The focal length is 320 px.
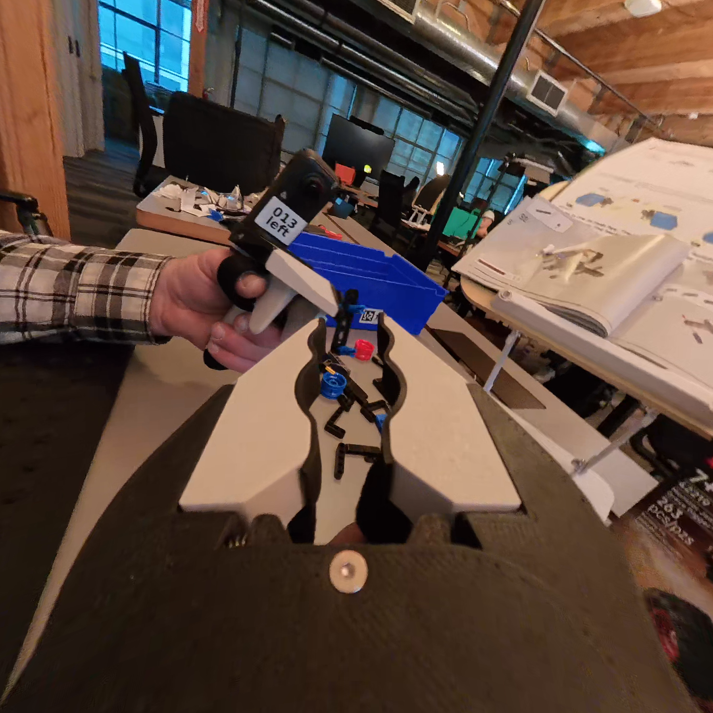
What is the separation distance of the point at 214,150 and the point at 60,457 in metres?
1.117

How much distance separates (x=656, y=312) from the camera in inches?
11.85

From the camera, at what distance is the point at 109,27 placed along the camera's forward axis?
14.487 feet

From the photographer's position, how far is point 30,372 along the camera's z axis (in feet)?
0.852

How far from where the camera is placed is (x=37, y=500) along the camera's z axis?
190 mm

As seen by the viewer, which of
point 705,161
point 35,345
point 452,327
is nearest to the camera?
point 35,345

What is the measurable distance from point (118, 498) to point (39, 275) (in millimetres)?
307

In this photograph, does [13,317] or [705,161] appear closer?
[13,317]

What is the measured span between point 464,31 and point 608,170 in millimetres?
5342

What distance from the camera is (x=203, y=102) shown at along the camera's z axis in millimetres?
961

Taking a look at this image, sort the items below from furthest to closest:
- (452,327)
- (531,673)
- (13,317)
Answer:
(452,327)
(13,317)
(531,673)

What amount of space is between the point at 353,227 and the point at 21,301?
1220mm

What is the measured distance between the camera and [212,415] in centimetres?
8.2

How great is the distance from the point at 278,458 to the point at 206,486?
15 millimetres

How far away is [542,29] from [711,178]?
5.591 metres

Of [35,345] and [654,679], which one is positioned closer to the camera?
[654,679]

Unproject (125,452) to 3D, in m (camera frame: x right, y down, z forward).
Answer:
(-0.182, 0.076, 0.251)

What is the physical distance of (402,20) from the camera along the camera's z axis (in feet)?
12.464

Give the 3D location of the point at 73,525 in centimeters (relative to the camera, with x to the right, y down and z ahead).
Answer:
(-17.9, 10.7, 20.2)

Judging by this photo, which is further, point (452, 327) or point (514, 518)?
point (452, 327)

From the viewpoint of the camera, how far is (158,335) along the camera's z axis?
295mm

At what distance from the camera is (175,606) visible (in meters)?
0.046

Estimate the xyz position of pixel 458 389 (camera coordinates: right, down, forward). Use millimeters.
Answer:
(29, 9, 92)
